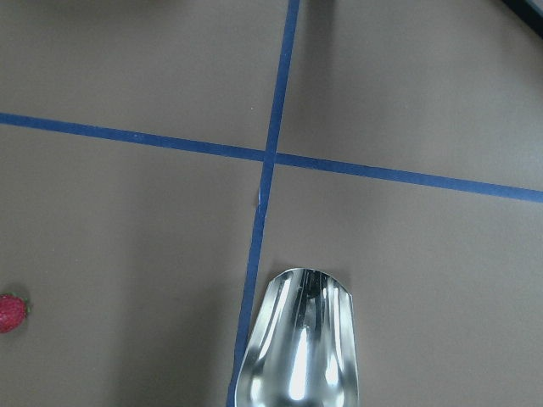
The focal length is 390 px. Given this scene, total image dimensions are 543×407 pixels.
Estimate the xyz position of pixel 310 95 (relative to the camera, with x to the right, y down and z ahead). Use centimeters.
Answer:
(3.5, -9.7, 35.6)

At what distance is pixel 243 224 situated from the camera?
353 mm

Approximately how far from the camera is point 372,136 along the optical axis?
35.4cm

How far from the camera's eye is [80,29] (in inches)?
14.21

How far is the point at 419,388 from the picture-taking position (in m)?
0.346

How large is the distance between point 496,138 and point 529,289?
5.43 inches

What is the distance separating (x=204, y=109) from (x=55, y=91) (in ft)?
0.451

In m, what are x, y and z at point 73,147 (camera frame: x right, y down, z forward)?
(-0.181, -0.050, 0.357)

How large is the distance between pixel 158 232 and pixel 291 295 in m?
0.131

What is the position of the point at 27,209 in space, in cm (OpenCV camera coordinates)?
(-22.2, 0.6, 35.5)

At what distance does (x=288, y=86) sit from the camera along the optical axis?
357mm

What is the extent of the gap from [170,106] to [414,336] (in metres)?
0.300

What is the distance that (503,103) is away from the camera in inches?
13.94

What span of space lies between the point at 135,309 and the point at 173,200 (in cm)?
10.4

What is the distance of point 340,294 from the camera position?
33.9 cm

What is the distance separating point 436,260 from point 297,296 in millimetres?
129

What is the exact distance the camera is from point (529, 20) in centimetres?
35.2

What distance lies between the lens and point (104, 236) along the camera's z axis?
354 millimetres
